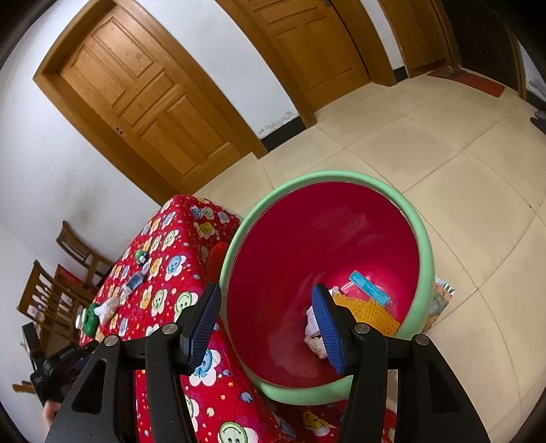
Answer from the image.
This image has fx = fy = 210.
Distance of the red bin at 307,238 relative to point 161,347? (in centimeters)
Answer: about 27.3 cm
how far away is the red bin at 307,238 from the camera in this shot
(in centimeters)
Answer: about 31.3 cm
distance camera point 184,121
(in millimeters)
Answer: about 1387 mm
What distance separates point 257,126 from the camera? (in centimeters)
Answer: about 136.7 cm
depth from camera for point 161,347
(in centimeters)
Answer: about 6.1 cm
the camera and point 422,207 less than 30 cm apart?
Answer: no
